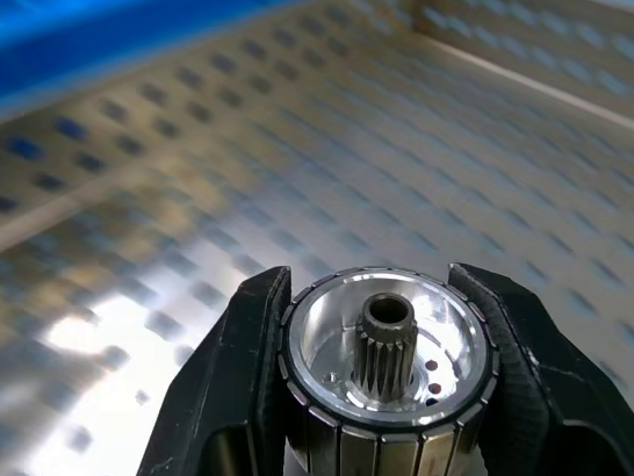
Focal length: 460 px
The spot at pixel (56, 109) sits 13.7 centimetres from the camera.
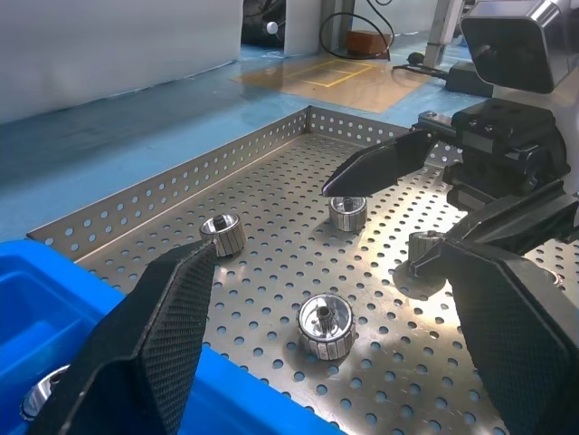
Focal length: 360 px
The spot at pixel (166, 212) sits 34.1 centimetres from the camera.
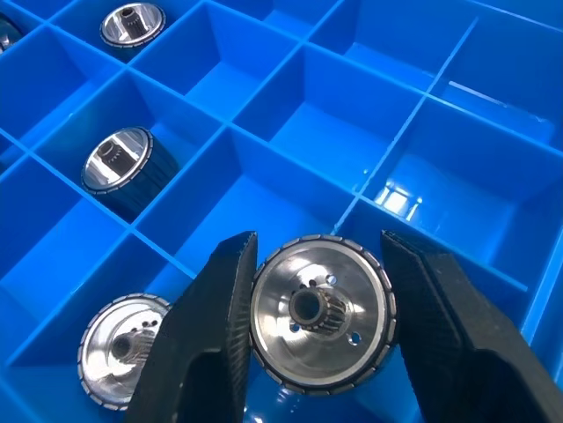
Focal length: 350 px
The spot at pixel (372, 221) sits 12.0 centimetres from the camera.
